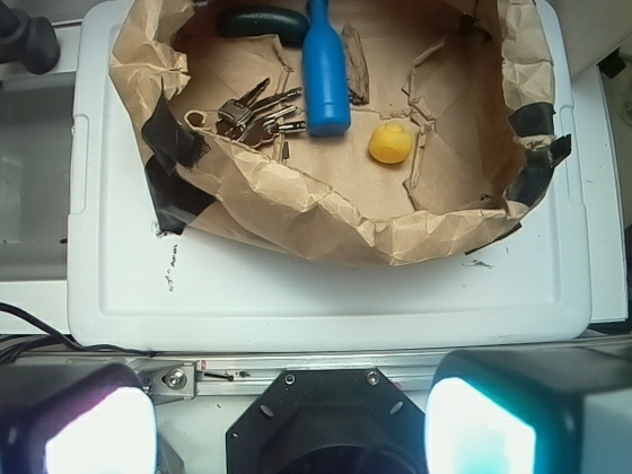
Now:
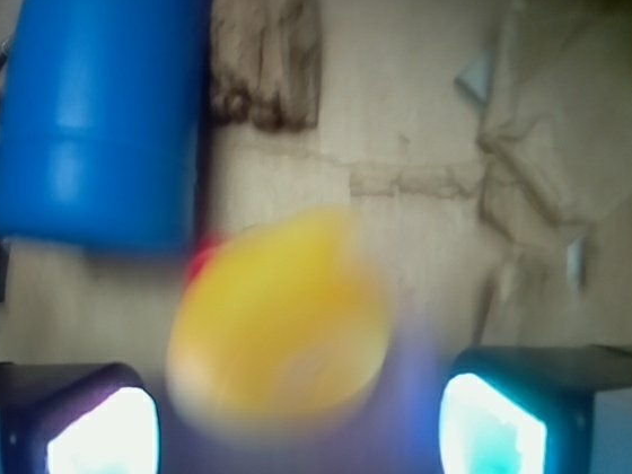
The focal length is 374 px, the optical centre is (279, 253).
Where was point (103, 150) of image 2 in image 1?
[337, 111]
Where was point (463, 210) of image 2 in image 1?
[407, 119]
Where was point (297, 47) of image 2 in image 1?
[364, 84]
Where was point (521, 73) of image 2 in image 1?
[416, 86]
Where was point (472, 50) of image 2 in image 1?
[404, 80]
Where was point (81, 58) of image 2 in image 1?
[329, 91]
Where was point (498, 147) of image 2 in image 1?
[413, 104]
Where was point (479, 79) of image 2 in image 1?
[407, 88]
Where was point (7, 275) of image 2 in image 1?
[289, 151]
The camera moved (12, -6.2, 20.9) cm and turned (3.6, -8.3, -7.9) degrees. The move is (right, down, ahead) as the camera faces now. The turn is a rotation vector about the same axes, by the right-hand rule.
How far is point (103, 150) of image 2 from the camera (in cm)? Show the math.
Same point in image 1: (337, 111)
Lens distortion: small
With the camera's turn undone = (337, 111) rotated by (-3.6, 8.3, 7.9) degrees = (410, 146)
Parallax in x = 410 − 103 = 307 px
Pixels from centre = 410 − 279 = 131 px
Depth = (focal length × move right − pixels from centre × move ahead) ÷ parallax = (374 × 12 − 131 × 20.9) ÷ 307 = (4488 − 2737.9) ÷ 307 = 1750.1 ÷ 307 = 5.7 cm
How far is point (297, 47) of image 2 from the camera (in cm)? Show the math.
Same point in image 1: (364, 84)
Lens distortion: small
With the camera's turn undone = (364, 84) rotated by (-3.6, 8.3, 7.9) degrees = (442, 121)
Parallax in x = 442 − 297 = 145 px
Pixels from centre = 442 − 279 = 163 px
Depth = (focal length × move right − pixels from centre × move ahead) ÷ parallax = (374 × 12 − 163 × 20.9) ÷ 145 = (4488 − 3406.7) ÷ 145 = 1081.3 ÷ 145 = 7.5 cm
